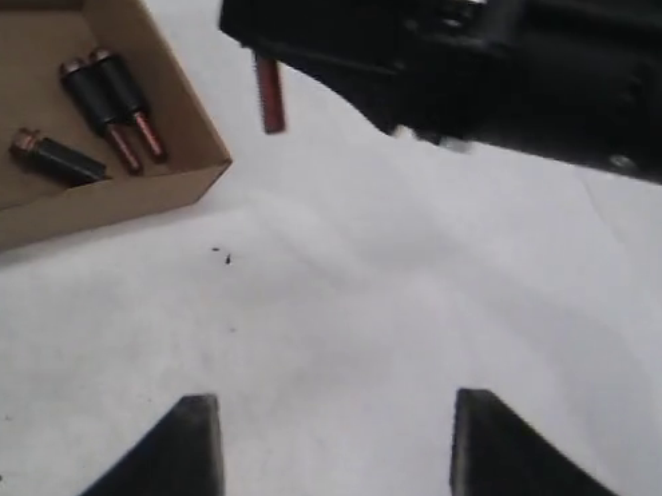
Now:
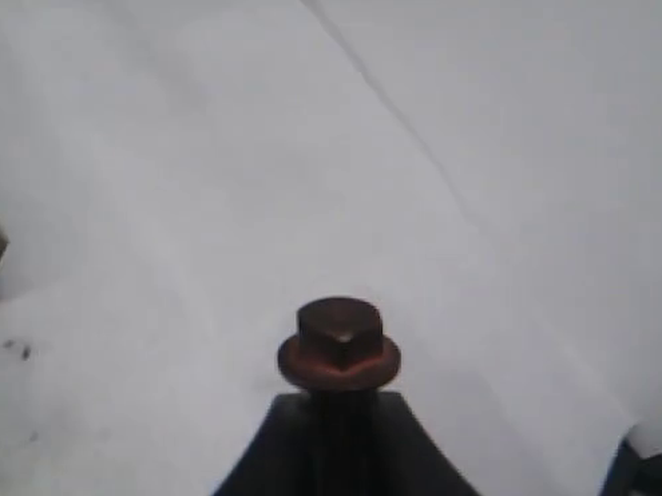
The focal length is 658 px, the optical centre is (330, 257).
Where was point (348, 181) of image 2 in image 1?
hidden
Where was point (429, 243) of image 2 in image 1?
[620, 204]
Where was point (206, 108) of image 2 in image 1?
hidden
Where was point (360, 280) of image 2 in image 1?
[550, 224]
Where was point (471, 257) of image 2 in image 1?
[661, 226]
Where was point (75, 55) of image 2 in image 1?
out of view
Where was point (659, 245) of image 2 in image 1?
out of view
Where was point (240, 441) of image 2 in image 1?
[429, 344]
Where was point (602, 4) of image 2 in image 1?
out of view
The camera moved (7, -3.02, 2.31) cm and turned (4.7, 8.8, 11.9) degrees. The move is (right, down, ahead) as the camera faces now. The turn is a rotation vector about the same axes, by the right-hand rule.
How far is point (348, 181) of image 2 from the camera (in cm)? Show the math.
In image 1: hidden, so can't triangulate
Depth by eye ≈ 65.3 cm
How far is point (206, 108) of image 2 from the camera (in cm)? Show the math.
In image 1: hidden, so can't triangulate
Depth by eye ≈ 59.0 cm
